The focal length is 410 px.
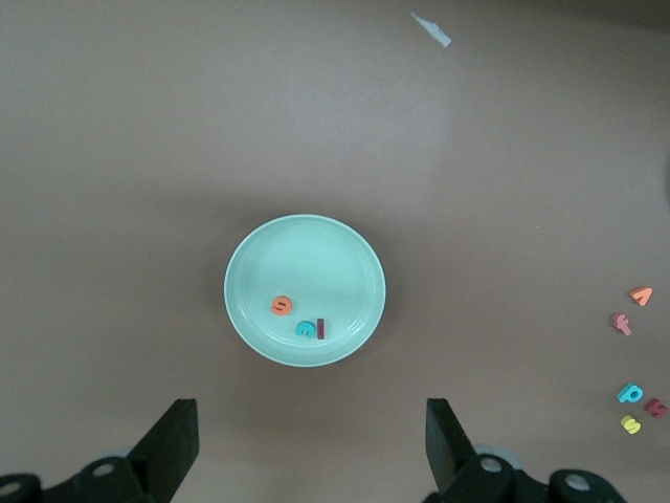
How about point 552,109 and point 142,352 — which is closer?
point 552,109

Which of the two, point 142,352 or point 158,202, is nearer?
point 158,202

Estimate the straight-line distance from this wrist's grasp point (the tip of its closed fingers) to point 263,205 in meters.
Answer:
0.36

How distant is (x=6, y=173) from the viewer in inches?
18.82

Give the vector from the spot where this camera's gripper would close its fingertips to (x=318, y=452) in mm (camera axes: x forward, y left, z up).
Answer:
(420, 18, -221)

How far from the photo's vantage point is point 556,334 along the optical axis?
0.55m

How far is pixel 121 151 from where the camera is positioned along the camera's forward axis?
1.562 ft

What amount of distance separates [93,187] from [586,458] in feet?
2.56

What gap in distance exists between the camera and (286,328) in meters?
0.53

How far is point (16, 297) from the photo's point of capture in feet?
1.69

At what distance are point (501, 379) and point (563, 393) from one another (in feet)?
0.31

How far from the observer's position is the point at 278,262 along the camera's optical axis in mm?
510

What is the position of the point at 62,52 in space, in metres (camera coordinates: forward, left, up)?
(0.449, 0.308, 0.227)

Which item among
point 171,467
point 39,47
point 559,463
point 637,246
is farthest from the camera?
point 559,463

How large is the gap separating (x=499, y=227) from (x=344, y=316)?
0.23 m

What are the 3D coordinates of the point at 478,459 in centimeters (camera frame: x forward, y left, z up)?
(10.9, -3.8, -5.5)

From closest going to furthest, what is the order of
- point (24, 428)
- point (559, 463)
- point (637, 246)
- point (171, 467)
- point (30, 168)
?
point (171, 467) < point (30, 168) < point (637, 246) < point (24, 428) < point (559, 463)

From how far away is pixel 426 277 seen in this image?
1.725 feet

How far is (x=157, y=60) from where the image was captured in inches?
17.85

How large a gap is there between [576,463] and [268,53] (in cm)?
71.0

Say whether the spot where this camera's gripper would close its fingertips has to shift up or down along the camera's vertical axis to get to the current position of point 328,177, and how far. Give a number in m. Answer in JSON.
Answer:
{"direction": "up", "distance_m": 0.157}

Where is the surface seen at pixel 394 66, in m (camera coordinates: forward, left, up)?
(0.463, -0.064, 0.217)

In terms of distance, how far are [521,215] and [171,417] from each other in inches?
19.09

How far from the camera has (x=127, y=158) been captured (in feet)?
1.57

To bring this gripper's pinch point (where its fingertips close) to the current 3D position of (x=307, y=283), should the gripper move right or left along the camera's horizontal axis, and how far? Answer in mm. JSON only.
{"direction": "left", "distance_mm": 29}

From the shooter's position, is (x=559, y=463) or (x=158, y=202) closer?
(x=158, y=202)

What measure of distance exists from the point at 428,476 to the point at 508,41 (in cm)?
59.4
